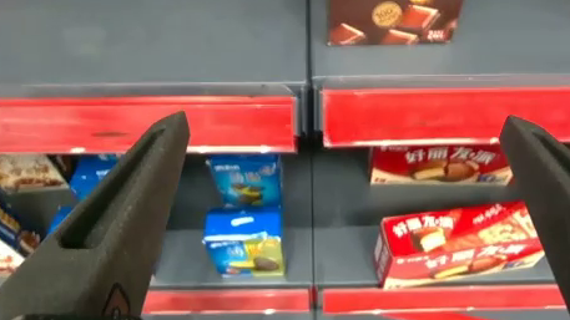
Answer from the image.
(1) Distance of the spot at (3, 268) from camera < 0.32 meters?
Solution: No
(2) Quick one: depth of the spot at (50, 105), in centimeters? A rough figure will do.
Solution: It's roughly 28 centimeters from the lens.
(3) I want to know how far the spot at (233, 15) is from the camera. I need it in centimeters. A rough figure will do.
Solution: Looks like 33 centimeters.
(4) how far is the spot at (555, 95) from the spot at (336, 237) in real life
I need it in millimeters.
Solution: I get 469 millimeters.
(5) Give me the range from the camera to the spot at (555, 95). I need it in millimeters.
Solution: Around 276 millimeters.
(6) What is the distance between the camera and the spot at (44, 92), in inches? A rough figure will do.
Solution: 11 inches from the camera.
